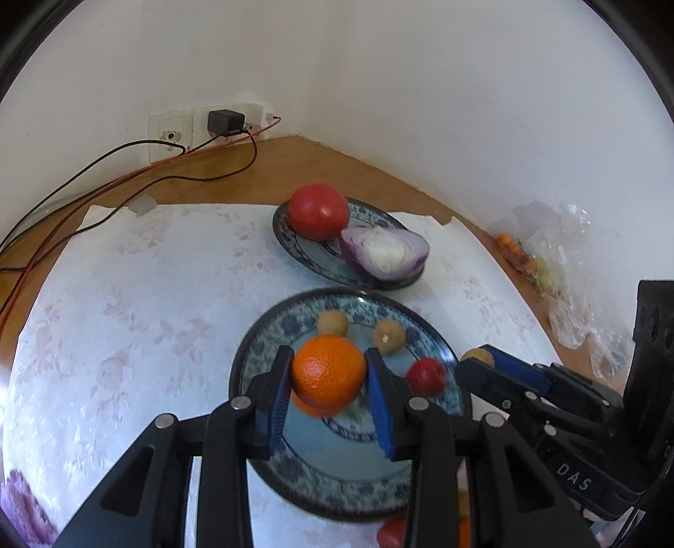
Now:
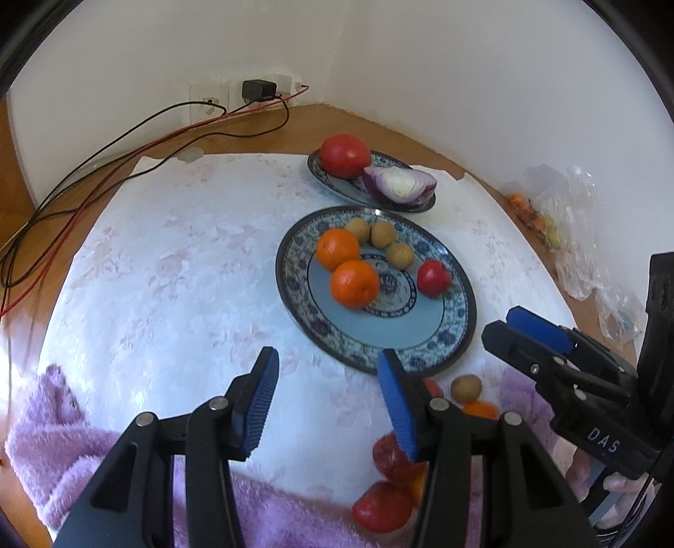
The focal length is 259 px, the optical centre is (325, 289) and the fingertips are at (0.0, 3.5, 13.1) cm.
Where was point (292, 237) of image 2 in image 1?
[250, 344]
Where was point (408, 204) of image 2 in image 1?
[395, 280]
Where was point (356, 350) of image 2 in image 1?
[332, 490]
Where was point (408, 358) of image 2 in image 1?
[393, 488]
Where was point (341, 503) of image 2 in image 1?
out of view
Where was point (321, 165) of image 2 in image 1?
[289, 223]
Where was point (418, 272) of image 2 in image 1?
[407, 372]
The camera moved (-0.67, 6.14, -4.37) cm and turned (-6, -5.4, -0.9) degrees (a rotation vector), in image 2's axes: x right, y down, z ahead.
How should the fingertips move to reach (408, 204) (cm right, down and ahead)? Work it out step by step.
In image 1: (395, 280)
Lens distortion: too large to triangulate
Depth by eye ≈ 25.7 cm
Right of the camera ≈ 8.9 cm
Down from the camera ≈ -9.1 cm
From the fingertips = (right, down, depth) - fingertips = (8.9, -9.1, 25.7) - (0.0, 3.5, 13.1) = (8.9, -12.6, 12.6) cm
Would the fingertips close on that exact spot? no
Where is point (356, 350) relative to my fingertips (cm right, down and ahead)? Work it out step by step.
In image 1: (332, 490)
Lens distortion: too large to triangulate
Depth by eye ≈ 16.9 cm
Right of the camera = (x - centre x) · depth / focal length = (356 - 325) · 16.9 / 259 = 2.0 cm
Down from the camera = (y - centre y) · depth / focal length = (350 - 289) · 16.9 / 259 = 4.0 cm
From the fingertips = (right, down, depth) - fingertips = (2.0, 4.0, 16.9) - (0.0, 3.5, 13.1) = (2.0, 0.5, 3.8) cm
Would the fingertips close on that exact spot? no
